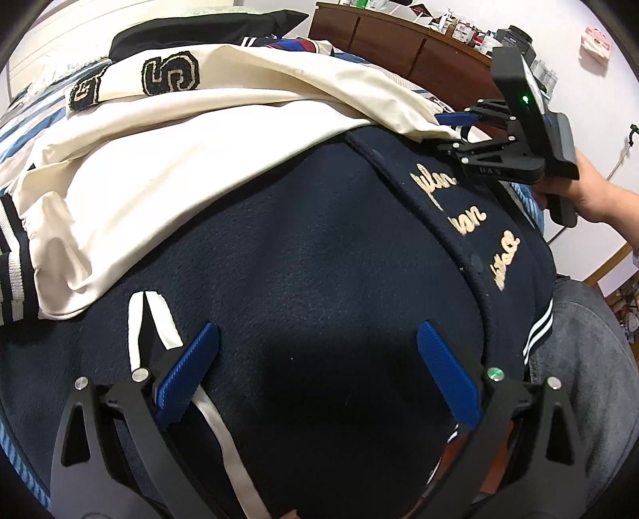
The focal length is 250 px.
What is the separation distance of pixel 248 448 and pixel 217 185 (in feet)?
0.42

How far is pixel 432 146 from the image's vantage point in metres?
0.21

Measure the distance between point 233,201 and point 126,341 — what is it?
0.09m

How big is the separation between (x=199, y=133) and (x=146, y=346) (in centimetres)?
13.1

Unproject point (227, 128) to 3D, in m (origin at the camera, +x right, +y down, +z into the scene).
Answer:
(-0.060, -0.088, 0.142)

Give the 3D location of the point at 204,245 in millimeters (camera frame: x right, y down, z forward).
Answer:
(-53, -6, 107)

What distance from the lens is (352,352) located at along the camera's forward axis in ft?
0.34

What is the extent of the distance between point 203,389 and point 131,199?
101 mm

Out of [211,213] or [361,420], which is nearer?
[361,420]

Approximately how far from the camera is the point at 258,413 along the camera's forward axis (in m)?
0.08

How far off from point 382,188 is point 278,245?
0.08 metres

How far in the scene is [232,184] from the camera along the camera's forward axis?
0.401 feet

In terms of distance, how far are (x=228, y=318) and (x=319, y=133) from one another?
0.13 meters

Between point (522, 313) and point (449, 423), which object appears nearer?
point (449, 423)

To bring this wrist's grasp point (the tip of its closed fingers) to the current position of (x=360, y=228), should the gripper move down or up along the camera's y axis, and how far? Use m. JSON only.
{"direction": "up", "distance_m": 0.051}

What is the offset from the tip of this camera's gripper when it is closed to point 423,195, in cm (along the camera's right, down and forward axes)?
(7.5, -7.9, 2.7)

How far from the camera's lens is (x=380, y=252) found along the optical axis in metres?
0.13

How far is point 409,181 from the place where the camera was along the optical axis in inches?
6.31

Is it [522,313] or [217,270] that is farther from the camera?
[522,313]

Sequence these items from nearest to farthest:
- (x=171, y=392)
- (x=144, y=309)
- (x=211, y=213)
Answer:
(x=171, y=392)
(x=144, y=309)
(x=211, y=213)

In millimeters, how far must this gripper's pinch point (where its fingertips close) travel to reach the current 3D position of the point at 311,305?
30

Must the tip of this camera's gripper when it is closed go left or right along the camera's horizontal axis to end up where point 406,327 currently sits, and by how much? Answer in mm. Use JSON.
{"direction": "right", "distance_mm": 45}

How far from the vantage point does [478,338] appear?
122mm

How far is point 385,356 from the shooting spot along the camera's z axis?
0.344ft

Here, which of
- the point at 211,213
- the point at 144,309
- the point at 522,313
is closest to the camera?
the point at 144,309

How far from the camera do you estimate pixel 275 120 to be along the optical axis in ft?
0.51

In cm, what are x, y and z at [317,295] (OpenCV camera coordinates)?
(0.0, 1.6, 10.7)
